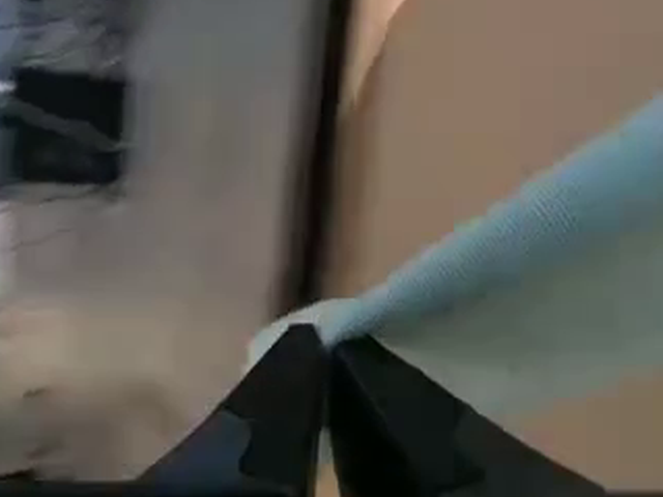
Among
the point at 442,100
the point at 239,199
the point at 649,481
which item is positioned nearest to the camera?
the point at 649,481

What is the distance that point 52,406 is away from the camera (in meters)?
3.818

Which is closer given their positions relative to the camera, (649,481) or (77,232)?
(649,481)

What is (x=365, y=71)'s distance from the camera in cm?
35.1

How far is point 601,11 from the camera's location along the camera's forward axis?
0.806 ft

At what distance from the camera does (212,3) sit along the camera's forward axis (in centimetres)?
234.8

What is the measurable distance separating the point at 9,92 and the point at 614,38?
289.5 cm

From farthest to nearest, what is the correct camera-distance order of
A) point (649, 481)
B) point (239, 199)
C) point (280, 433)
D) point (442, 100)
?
point (239, 199), point (442, 100), point (649, 481), point (280, 433)

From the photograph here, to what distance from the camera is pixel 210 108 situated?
2.320 metres

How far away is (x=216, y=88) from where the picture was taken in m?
2.298

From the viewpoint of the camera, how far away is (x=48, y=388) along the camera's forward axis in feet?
12.797

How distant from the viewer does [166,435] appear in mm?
2547

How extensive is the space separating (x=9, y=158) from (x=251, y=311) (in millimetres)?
1478

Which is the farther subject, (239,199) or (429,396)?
(239,199)

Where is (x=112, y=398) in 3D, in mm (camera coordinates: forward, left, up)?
(3030, 1020, -701)

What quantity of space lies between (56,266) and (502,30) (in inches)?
151.87

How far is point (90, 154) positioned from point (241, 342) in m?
1.353

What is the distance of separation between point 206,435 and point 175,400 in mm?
2539

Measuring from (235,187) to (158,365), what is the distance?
2.912ft

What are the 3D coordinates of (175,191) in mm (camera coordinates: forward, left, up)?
(2532, 605, 219)

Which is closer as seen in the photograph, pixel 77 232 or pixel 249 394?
pixel 249 394

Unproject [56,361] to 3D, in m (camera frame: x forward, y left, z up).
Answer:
(3.751, 1.600, -0.659)

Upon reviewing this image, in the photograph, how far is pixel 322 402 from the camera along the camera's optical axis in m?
0.085
